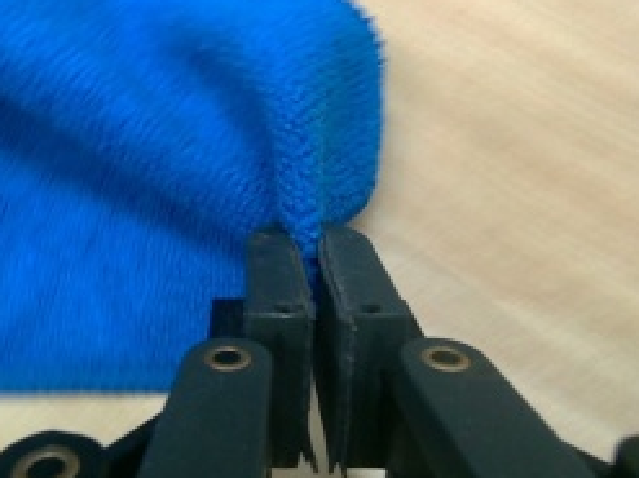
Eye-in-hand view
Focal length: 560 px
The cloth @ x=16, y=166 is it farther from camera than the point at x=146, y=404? Yes
